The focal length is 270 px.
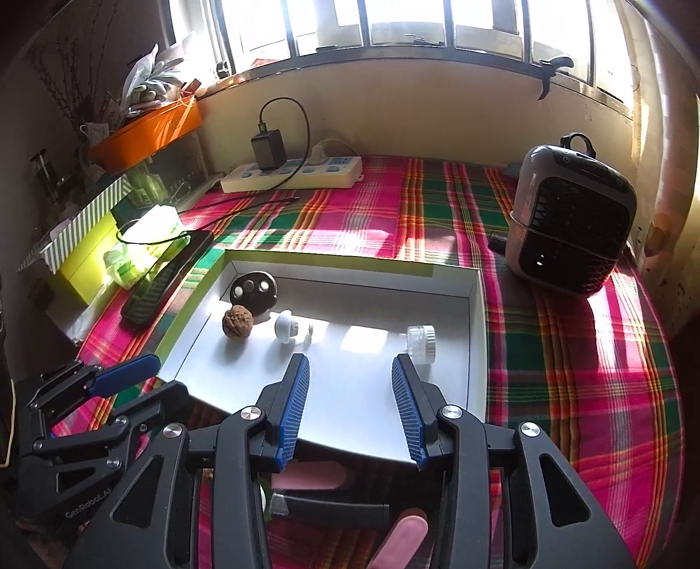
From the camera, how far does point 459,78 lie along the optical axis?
0.308 metres

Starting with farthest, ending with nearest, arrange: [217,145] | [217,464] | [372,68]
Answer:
[217,145] → [372,68] → [217,464]

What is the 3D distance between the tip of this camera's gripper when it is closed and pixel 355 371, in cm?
6.5

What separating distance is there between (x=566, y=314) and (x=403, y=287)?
16.6cm

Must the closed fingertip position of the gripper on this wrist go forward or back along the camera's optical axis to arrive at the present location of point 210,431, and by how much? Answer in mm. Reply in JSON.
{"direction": "back", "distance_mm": 58}

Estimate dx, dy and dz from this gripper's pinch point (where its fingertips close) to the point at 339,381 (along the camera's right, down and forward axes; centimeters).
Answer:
(-0.7, 2.7, 5.9)

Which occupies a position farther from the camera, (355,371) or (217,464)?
(355,371)

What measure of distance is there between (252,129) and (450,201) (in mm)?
422

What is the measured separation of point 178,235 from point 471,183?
45.8 cm

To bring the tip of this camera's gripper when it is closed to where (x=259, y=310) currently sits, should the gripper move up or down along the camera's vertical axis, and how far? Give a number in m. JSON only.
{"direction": "up", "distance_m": 0.022}

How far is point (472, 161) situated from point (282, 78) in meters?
0.387

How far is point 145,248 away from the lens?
0.994 feet

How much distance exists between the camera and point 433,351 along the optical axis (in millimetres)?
169

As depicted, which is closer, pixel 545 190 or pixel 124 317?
pixel 545 190

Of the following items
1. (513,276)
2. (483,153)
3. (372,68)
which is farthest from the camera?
(483,153)

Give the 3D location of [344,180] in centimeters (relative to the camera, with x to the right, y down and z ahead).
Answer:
(-0.6, -16.6, 37.1)

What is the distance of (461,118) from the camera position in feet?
1.189

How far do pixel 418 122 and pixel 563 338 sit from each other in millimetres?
409

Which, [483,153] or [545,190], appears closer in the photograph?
[545,190]

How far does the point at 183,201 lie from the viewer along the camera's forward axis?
0.466m

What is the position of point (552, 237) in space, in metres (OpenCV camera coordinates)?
(0.169, -0.046, 0.172)

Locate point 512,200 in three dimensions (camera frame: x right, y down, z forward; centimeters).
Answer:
(24.2, -13.7, 32.7)

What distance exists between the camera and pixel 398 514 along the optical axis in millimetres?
122

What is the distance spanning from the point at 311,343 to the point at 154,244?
281 millimetres

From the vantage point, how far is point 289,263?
24.5 centimetres

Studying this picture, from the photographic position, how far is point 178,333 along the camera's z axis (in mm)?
201

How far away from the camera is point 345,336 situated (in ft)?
0.694
